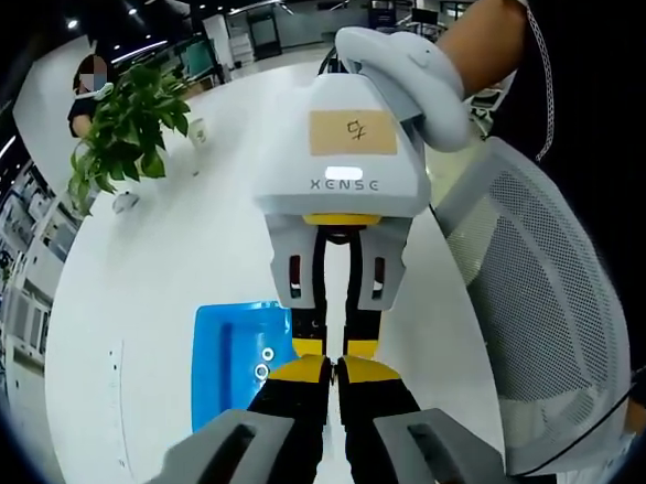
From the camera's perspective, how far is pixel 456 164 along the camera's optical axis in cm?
149.3

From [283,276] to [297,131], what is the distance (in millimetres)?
96

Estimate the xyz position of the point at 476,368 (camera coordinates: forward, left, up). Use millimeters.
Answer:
(202, -183, -151)

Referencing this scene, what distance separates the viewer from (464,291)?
263 mm

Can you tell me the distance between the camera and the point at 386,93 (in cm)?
6.5

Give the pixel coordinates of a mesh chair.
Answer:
(537, 318)

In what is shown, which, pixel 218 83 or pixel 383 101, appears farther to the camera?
pixel 218 83

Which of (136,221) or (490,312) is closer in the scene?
(490,312)

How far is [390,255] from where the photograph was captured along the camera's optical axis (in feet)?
0.443

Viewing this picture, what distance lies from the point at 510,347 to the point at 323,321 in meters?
0.311

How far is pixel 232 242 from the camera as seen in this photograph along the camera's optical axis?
1.200 ft

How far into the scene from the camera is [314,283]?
14.3 cm

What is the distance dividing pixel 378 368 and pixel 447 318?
21.0 centimetres

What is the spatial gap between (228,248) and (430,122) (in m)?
0.354

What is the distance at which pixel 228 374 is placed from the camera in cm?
24.0

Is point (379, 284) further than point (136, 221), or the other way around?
point (136, 221)

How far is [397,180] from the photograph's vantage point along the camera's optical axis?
0.062 meters

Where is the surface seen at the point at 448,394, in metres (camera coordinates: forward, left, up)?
(0.194, -0.141, -0.172)
